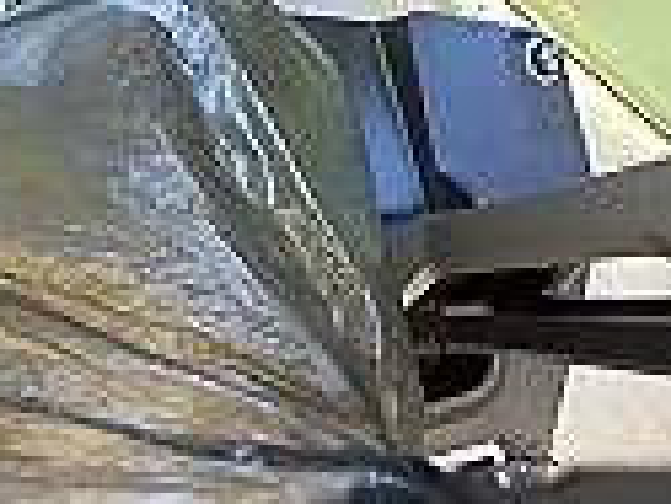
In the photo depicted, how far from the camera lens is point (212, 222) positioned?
0.133 m

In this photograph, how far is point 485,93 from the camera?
1.917 feet

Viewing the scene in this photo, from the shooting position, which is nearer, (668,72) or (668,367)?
(668,367)

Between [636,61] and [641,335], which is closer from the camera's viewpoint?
[641,335]

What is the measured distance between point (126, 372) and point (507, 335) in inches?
7.74

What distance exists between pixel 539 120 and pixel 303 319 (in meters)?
0.580

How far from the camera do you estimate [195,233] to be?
0.131 m

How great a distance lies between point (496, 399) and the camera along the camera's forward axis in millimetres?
507

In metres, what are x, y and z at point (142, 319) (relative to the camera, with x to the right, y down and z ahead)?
(-0.050, 0.017, 0.122)

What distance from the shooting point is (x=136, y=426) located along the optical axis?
0.372ft

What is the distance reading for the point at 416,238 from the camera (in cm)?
29.8

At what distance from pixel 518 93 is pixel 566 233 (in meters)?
0.446

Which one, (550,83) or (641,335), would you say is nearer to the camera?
(641,335)

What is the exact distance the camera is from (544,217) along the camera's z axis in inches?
8.85

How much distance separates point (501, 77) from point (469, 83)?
48mm

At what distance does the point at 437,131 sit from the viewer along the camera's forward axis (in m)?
0.551

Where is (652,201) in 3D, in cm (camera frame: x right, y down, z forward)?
(11.3, -1.8, 18.2)

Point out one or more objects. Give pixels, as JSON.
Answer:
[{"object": "trash bag", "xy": [120, 227]}]
